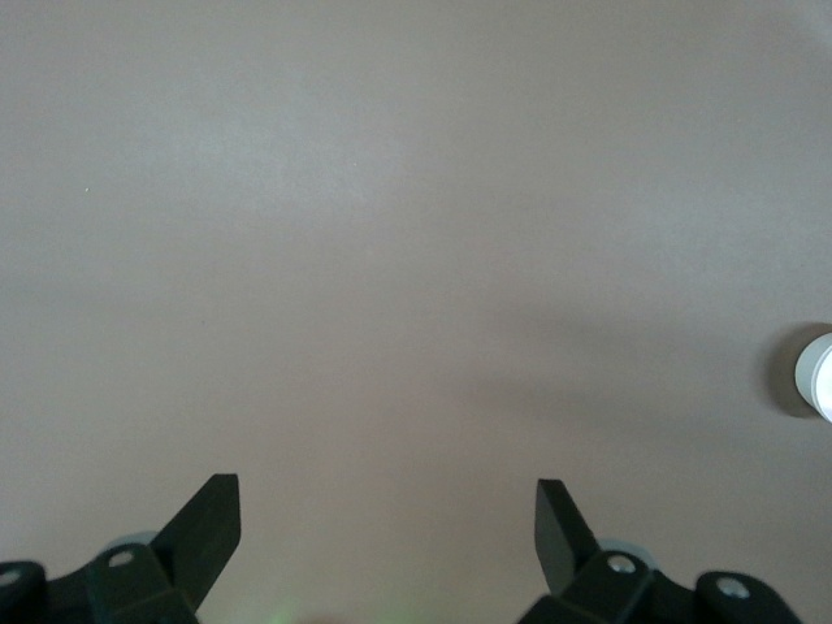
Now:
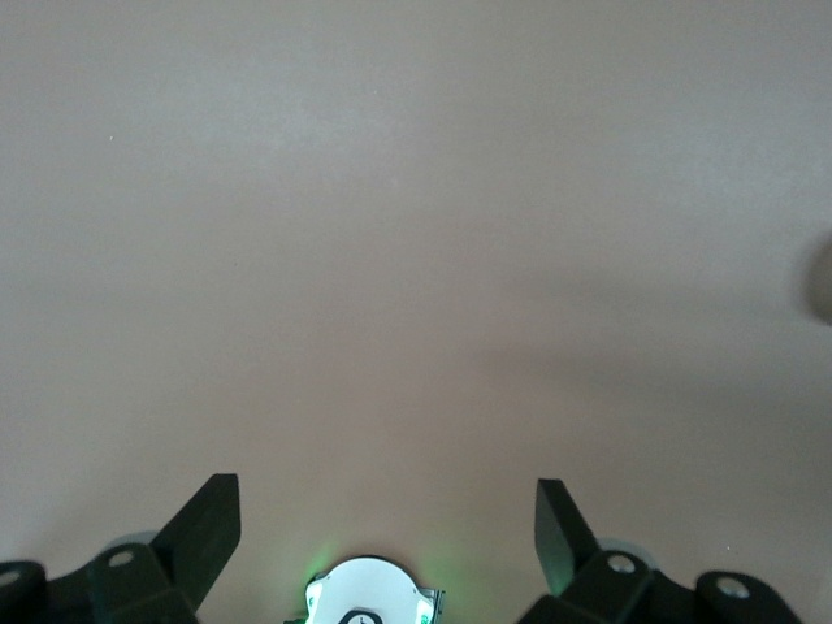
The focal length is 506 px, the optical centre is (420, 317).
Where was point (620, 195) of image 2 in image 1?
[590, 278]
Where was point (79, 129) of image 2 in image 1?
[54, 179]
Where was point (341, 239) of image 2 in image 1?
[312, 305]
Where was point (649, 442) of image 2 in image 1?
[613, 524]
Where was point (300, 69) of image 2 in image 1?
[283, 137]
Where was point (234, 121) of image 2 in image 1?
[213, 182]
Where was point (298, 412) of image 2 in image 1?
[256, 477]
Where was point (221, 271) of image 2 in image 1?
[188, 328]
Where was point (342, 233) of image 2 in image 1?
[314, 298]
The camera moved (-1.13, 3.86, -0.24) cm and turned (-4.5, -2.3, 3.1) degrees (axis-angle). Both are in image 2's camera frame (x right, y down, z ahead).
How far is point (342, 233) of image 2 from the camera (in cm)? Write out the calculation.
Same point in image 1: (314, 298)
Lens distortion: small
Corrected for the turn = (314, 298) rotated by (4.5, 2.3, -3.1) degrees = (333, 264)
Shift in y = 264 - 233 = 31 px
Pixels from centre = 264 - 317 = -53 px
Depth = (focal length × move down - pixels from centre × move ahead) / shift = (506 × 3.86 - (-53) × (-0.24)) / 31 = (1953.16 - 12.72) / 31 = 1940.44 / 31 = 62.6 cm
